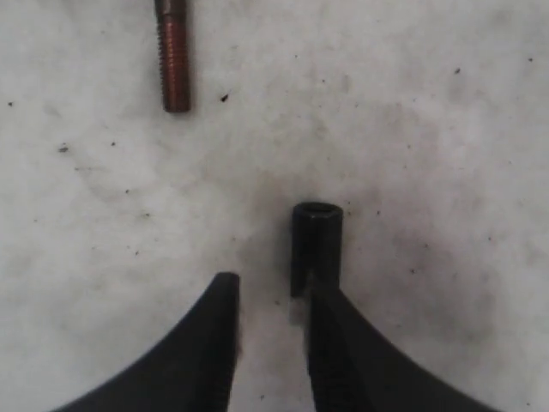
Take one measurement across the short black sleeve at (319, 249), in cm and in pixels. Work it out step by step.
Physical span ≈ 1.7 cm
Endpoints: (292, 249), (341, 250)
Span in pixels = sqrt((341 - 292)^2 + (250 - 249)^2) = 49 px
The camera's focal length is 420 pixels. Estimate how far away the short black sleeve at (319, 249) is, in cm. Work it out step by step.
Depth = focal length * physical span / span in pixels = 420 * 1.7 / 49 = 14.6 cm
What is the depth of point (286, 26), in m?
0.14
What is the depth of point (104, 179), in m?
0.14
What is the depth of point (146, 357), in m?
0.07
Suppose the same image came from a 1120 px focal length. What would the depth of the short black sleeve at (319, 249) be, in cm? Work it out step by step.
Depth = focal length * physical span / span in pixels = 1120 * 1.7 / 49 = 38.9 cm
